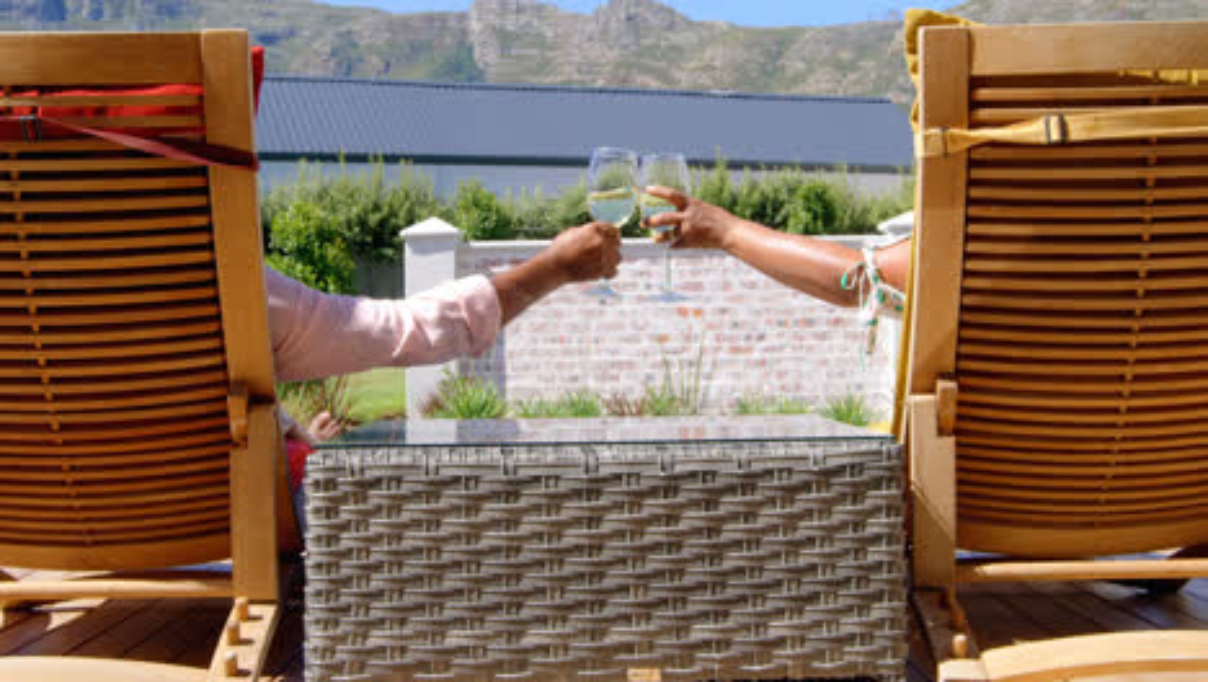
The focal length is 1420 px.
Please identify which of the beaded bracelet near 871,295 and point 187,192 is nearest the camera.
Point 187,192 is closer.
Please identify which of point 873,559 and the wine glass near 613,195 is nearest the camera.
Point 873,559 is closer.
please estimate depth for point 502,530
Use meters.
It's 1.539 meters away.
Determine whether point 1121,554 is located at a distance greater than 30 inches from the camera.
yep
